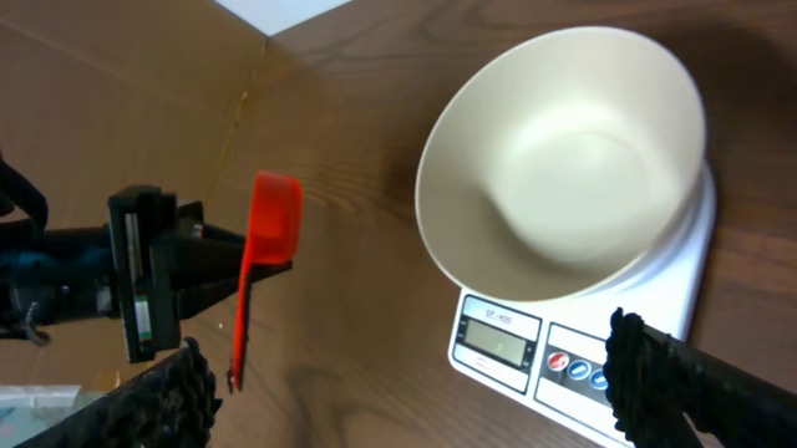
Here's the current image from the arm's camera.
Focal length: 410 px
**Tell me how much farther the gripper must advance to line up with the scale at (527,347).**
0.15 metres

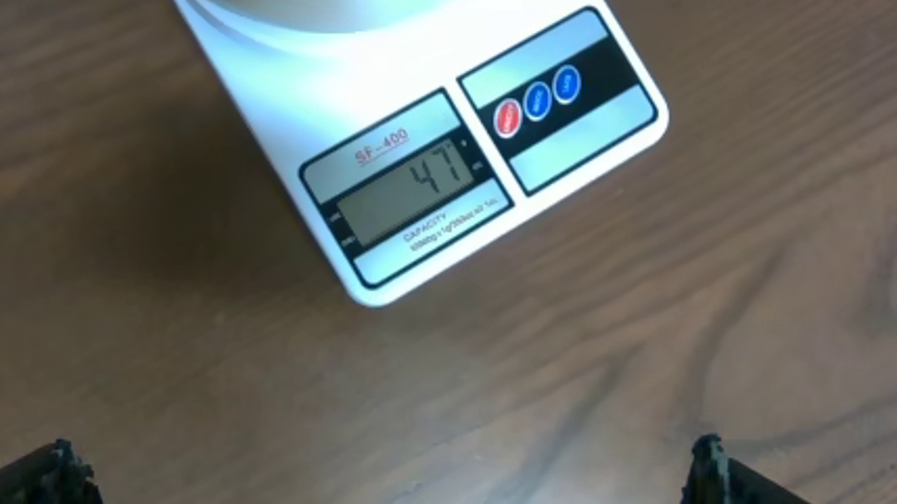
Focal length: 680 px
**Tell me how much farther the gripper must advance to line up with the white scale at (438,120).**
0.20 metres

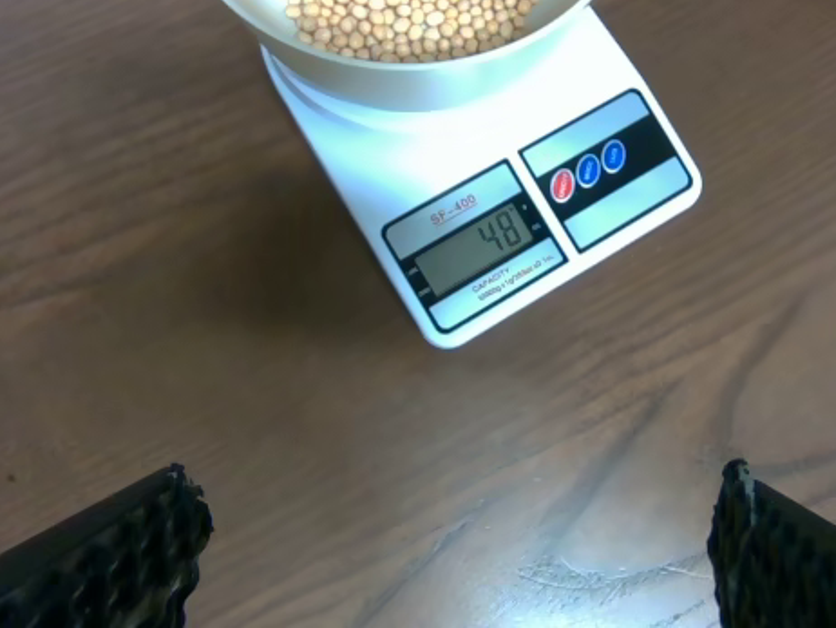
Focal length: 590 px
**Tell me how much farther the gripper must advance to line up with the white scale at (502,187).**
0.20 metres

